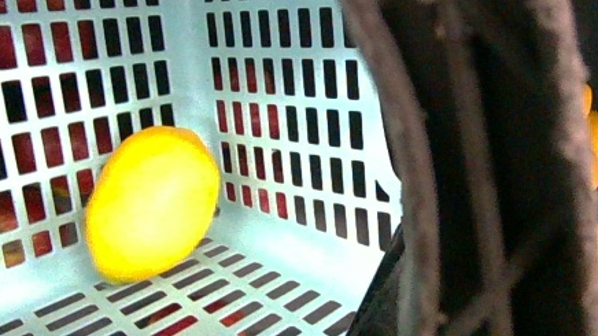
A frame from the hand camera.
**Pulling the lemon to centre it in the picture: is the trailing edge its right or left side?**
left

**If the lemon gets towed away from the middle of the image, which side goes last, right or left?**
right

